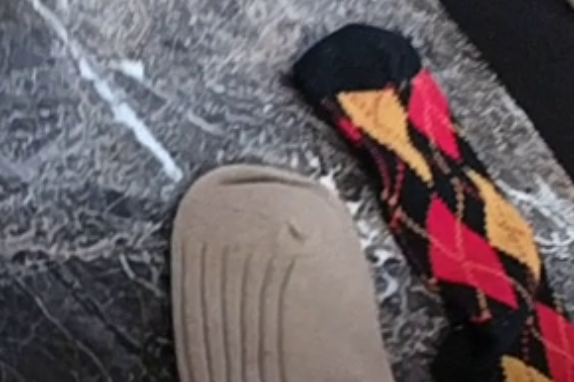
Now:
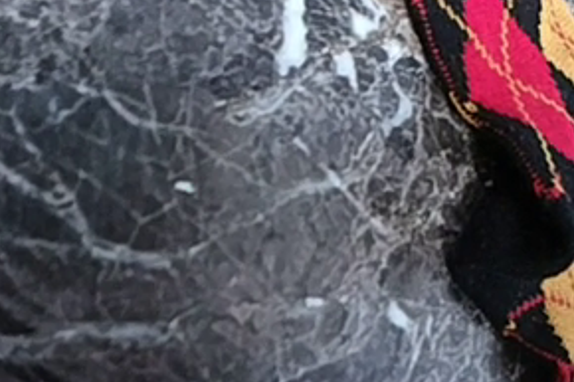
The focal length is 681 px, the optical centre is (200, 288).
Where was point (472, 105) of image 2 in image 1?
[434, 280]
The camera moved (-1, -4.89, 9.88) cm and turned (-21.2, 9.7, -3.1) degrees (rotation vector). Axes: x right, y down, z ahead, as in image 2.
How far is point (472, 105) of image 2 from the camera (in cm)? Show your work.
Same point in image 1: (434, 280)
Lens distortion: too large to triangulate
Depth by eye ≈ 13.1 cm
